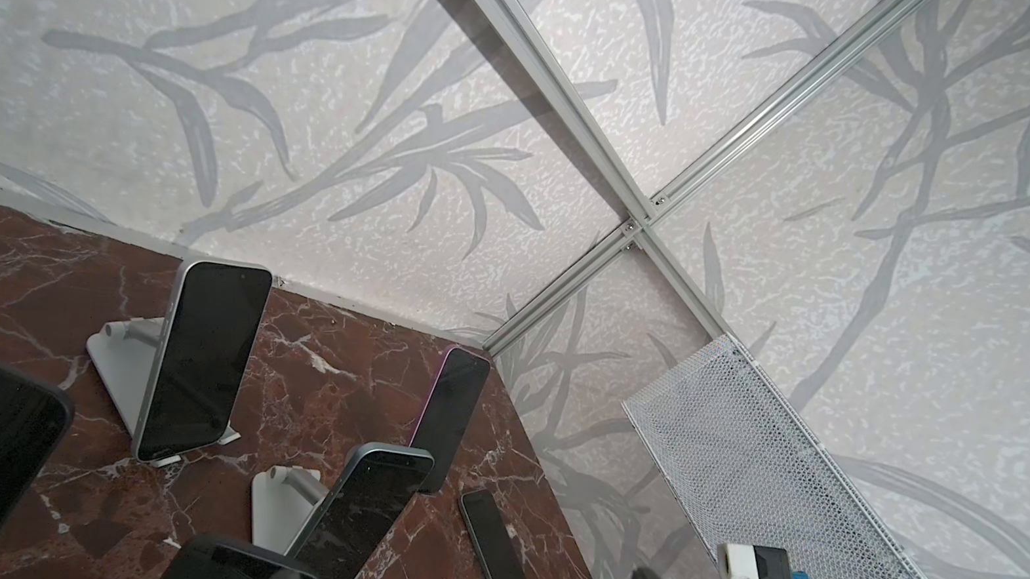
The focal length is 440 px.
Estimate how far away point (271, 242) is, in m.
0.552
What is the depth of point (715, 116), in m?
0.692
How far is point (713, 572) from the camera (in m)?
0.672
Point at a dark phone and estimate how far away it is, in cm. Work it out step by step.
Pixel: (216, 310)
Opposite edges: (172, 453), (231, 266)
Size in the image = √((231 - 172)² + (453 - 266)²) = 196 px
Actual size ≈ 14.4 cm
Distance = focal length × actual size / size in the image = 440 × 14.4 / 196 = 32.3 cm
